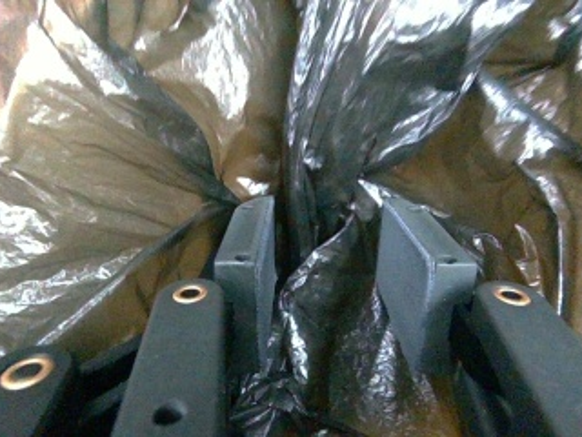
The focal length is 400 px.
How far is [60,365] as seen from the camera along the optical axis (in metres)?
0.057

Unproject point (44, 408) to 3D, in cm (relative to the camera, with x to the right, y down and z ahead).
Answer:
(-3.1, 2.4, 5.0)

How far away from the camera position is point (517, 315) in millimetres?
64

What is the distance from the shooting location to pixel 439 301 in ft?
0.240

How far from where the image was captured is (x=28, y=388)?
0.053 m

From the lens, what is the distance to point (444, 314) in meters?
0.074

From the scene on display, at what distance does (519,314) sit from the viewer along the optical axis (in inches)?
2.53

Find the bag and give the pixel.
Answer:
[133,182]

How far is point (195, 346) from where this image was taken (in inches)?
2.24

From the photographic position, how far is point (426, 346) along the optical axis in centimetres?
7.7

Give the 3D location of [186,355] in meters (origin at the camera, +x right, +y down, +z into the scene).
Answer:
(-0.015, 0.019, 0.055)
